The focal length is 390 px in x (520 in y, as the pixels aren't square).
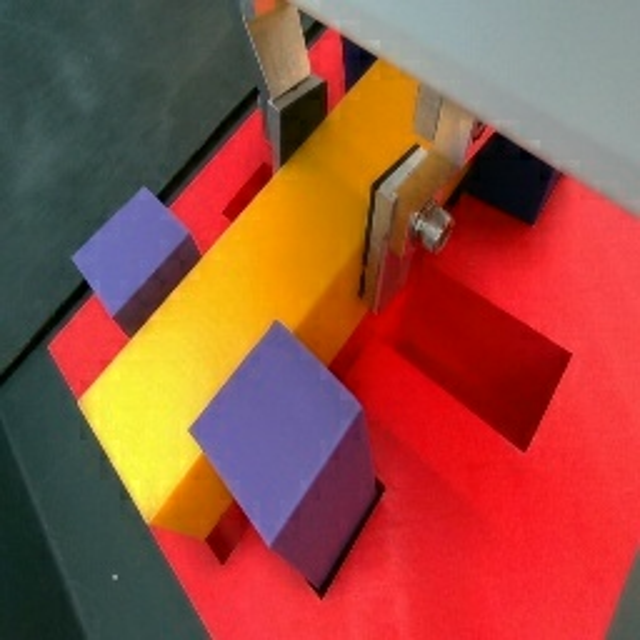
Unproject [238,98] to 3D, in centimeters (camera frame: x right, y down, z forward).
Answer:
(-6.4, -14.6, 33.8)

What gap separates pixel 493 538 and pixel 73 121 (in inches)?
13.09

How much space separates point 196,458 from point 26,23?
1.039ft

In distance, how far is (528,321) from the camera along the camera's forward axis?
0.145 meters

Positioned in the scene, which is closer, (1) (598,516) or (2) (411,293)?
(1) (598,516)

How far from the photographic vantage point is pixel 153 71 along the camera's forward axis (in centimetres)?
31.1

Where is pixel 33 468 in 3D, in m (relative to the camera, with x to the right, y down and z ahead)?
(-0.171, 0.067, 0.238)

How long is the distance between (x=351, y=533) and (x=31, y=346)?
10.82 inches

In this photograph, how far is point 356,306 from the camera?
134 millimetres

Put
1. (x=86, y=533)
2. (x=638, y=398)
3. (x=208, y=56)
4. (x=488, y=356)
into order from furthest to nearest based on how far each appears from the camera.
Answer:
(x=208, y=56) → (x=86, y=533) → (x=488, y=356) → (x=638, y=398)

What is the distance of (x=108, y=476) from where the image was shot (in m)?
0.222

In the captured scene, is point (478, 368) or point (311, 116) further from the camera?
point (478, 368)

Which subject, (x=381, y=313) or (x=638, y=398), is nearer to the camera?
(x=638, y=398)

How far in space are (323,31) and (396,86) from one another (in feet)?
0.891

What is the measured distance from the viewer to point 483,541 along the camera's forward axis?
11.9cm

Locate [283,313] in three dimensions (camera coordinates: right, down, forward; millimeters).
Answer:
(-8, -2, 111)

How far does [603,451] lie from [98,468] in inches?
9.53

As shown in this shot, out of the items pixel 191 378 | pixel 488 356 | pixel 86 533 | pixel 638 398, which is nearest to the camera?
pixel 191 378

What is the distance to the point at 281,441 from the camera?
0.090 metres

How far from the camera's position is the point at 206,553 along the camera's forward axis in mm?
137

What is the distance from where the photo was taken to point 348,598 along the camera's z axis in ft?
0.396

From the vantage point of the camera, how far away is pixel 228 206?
21.3 centimetres

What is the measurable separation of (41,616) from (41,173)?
0.730 feet
